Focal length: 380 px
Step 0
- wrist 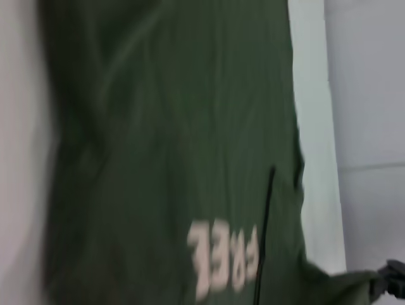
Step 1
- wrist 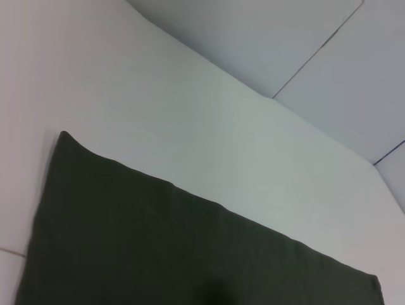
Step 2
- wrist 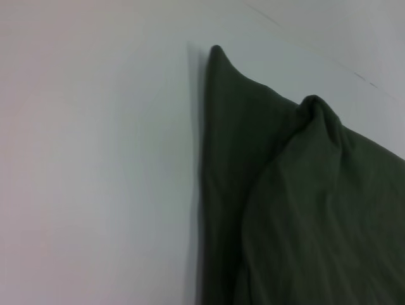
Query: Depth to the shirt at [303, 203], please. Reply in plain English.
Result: 27.7 cm, roughly.
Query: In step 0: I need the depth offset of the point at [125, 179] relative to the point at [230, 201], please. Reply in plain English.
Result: Depth difference is -13.4 cm.
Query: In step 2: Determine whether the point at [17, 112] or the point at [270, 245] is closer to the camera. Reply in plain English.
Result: Looks like the point at [17, 112].
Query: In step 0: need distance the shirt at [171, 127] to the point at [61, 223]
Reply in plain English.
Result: ~12.5 cm
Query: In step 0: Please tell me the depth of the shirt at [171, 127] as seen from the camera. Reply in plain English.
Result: 30.4 cm or so.
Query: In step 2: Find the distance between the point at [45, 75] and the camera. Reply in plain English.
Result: Close to 20.9 cm.
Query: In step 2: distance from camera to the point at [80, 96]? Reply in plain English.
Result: Maybe 21.6 cm.
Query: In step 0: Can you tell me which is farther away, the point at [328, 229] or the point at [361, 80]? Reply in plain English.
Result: That would be the point at [361, 80].
